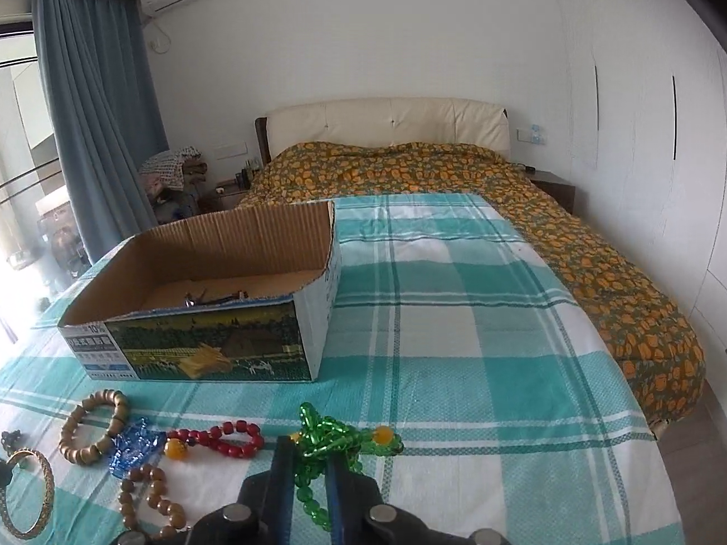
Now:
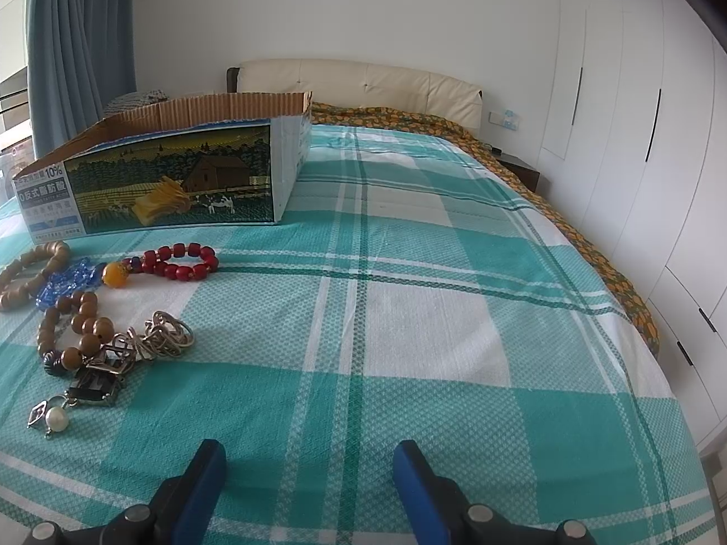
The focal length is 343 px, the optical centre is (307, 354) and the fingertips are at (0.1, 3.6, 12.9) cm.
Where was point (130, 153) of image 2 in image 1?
[166, 323]
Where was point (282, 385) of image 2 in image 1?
out of view
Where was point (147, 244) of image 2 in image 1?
[198, 404]
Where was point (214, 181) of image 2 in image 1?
[250, 349]
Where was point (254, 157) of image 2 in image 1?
[284, 330]
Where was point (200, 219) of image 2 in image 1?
[243, 377]
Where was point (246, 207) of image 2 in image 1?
[284, 370]
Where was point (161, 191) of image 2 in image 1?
[202, 355]
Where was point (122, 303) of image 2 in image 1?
[186, 479]
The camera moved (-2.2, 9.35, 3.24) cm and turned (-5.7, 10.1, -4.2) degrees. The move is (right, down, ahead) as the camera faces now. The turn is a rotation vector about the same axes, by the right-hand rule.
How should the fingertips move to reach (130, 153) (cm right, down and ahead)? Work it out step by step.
Match in image 1: (166, 323)
Lens distortion: too large to triangulate
Depth by eye ≈ 20.4 cm
Right of the camera ≈ -13.6 cm
Down from the camera ≈ -15.4 cm
From the fingertips = (right, down, depth) − fingertips = (-13.6, -15.4, 20.4) − (0.1, 3.6, 12.9) = (-13.7, -19.0, 7.5) cm
If I closed now, would that point be between the fingertips? no
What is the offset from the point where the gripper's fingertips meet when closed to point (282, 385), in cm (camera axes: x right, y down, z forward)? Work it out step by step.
Match in image 1: out of view, so can't triangulate
Depth by eye ≈ 14.6 cm
Right of the camera = (x − centre x) × depth / focal length = (282 − 307) × 14.6 / 343 = -1.1 cm
Down from the camera = (y − centre y) × depth / focal length = (385 − 354) × 14.6 / 343 = 1.3 cm
From the fingertips = (right, down, depth) − fingertips = (-1.1, 1.3, 14.6) − (0.1, 3.6, 12.9) = (-1.2, -2.3, 1.7) cm
If I closed now, would that point be between the fingertips? no
